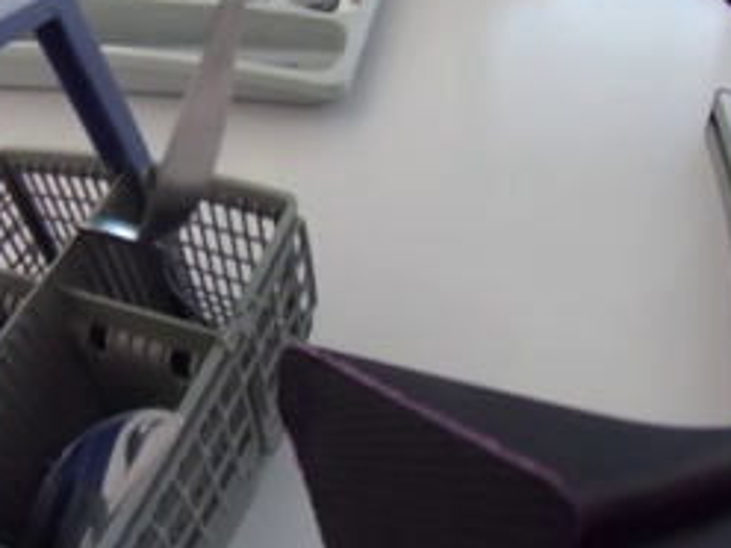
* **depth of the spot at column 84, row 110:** 22.0 cm
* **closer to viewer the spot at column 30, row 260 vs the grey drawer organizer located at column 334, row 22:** The spot at column 30, row 260
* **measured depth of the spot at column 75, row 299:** 22.3 cm
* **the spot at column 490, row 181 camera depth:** 41.2 cm
